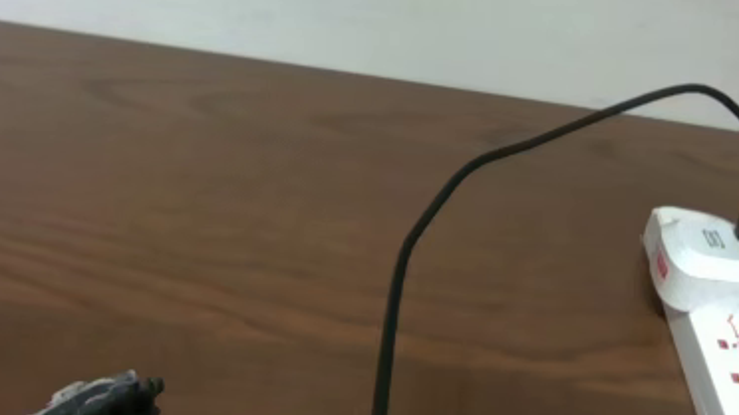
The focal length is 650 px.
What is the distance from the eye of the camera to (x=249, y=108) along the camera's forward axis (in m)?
0.54

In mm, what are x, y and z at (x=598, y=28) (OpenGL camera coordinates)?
(203, 158, -544)

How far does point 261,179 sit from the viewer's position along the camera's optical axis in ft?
1.48

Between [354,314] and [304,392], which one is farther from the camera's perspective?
[354,314]

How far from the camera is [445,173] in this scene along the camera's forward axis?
1.522ft

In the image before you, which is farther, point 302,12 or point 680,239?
point 302,12

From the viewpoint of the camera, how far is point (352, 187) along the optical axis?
1.458 ft

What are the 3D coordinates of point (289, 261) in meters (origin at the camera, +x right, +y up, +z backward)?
(-0.044, -0.030, -0.378)

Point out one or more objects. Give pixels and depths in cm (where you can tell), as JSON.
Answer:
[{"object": "socket", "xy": [736, 384], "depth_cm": 27.8}, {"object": "cable", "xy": [392, 314]}]

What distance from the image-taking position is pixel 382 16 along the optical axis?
57.7 cm

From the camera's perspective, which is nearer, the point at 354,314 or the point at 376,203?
the point at 354,314

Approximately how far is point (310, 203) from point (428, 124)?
0.15 metres

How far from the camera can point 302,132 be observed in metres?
0.51

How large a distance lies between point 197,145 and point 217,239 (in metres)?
0.11

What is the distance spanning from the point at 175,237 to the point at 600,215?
0.891 feet

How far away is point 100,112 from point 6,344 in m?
0.24

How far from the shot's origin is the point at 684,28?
1.734 ft

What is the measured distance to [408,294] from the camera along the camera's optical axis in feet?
1.17
